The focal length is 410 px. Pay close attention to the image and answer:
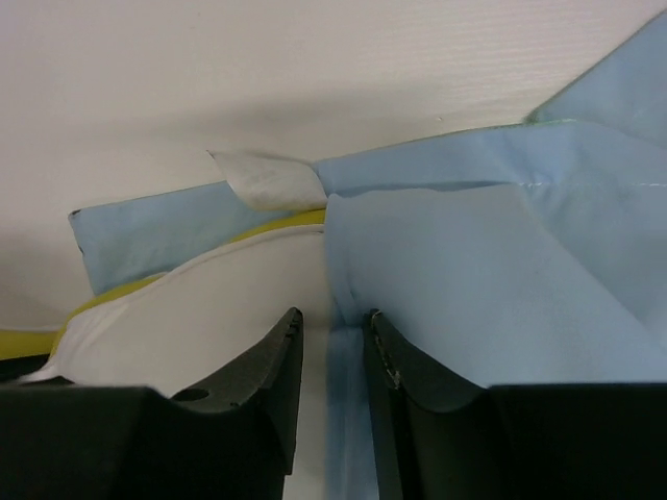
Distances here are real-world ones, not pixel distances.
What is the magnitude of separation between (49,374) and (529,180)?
24.0 centimetres

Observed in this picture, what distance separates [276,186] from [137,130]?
10.5 centimetres

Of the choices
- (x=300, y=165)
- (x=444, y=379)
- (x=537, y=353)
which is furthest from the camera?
(x=300, y=165)

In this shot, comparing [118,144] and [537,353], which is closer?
[537,353]

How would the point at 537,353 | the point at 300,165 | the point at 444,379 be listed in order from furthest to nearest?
1. the point at 300,165
2. the point at 537,353
3. the point at 444,379

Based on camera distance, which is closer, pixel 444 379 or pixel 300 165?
pixel 444 379

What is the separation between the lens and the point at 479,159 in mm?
178

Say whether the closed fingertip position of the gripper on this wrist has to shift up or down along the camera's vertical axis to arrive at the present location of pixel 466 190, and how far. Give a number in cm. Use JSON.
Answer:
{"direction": "up", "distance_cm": 5.0}

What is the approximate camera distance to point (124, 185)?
241mm

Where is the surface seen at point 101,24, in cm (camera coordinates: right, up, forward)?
(-13.1, 12.6, 22.4)

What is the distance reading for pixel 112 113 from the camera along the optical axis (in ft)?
0.764

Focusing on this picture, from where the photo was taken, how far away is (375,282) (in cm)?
15.4

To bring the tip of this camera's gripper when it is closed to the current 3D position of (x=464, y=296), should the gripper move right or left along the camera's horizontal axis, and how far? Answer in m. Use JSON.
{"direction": "right", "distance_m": 0.048}

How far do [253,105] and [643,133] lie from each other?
19.3cm

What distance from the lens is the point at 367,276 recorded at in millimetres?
155

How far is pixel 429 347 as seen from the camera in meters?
0.143

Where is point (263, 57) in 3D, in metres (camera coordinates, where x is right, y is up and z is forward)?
(-0.040, 0.104, 0.218)

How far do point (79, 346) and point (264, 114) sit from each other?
147mm

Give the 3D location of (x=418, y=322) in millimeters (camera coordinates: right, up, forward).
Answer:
(29, -25, 147)

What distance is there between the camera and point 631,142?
0.578 ft

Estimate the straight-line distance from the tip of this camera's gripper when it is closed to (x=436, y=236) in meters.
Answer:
0.051

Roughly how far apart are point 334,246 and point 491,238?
0.062m

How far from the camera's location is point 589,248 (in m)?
0.176

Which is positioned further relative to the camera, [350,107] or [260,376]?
[350,107]

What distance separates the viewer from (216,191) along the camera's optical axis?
21.8cm

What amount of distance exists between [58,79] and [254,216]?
0.145 meters

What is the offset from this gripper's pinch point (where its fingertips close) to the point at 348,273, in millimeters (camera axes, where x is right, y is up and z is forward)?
(6, 15, 8)
